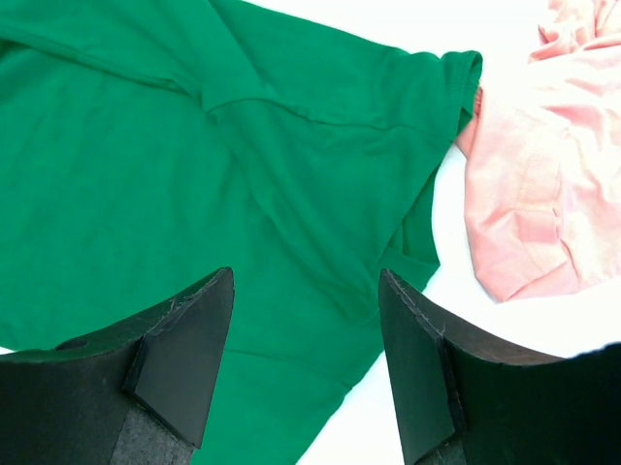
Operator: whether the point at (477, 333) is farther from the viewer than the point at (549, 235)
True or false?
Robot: false
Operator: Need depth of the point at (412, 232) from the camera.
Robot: 0.314 m
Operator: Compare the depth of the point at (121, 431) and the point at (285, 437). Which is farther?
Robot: the point at (285, 437)
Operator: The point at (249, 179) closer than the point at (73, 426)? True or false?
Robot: false
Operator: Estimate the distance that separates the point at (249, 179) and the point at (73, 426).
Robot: 0.243 m
